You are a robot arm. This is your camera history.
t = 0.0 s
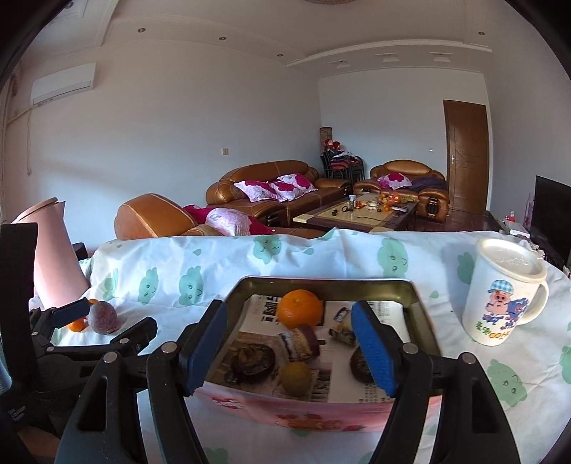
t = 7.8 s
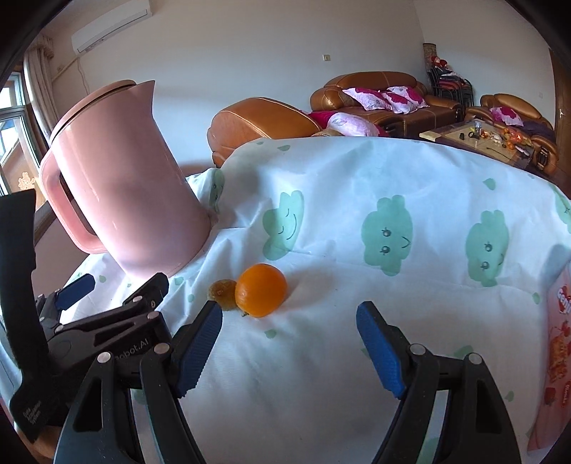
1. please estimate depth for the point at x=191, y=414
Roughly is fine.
around 0.1 meters
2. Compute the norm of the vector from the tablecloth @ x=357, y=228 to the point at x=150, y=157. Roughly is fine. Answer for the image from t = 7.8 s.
around 0.2 meters
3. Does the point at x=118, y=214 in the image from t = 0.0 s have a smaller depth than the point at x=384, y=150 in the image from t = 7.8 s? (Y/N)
N
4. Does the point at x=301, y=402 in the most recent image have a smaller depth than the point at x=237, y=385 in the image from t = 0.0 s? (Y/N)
Y
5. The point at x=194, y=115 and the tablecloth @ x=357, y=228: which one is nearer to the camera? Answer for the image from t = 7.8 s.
the tablecloth @ x=357, y=228
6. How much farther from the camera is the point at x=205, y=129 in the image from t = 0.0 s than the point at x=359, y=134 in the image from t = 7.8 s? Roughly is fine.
1.4 meters
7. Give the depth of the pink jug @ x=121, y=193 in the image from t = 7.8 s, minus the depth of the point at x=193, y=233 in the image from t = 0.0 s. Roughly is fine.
-1.0 meters
